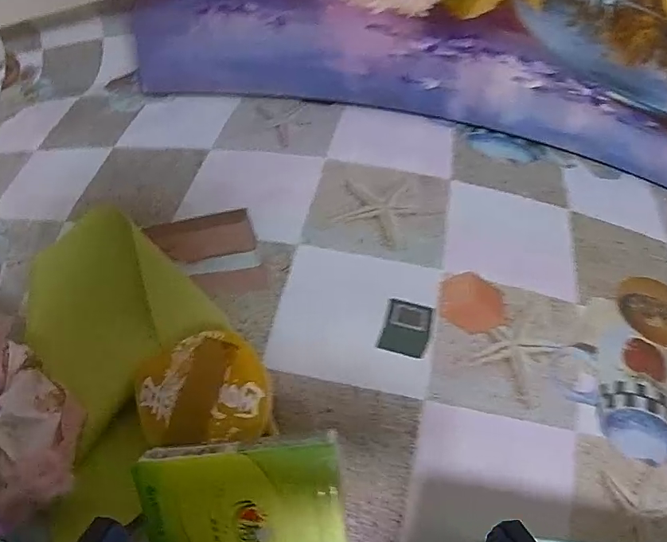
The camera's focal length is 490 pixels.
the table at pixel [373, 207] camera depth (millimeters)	240
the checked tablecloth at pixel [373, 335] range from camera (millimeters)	199
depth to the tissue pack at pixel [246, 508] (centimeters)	12.8
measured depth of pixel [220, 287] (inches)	8.4
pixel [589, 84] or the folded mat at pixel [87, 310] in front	folded mat at pixel [87, 310]
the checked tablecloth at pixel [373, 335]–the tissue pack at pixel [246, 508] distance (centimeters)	9.3
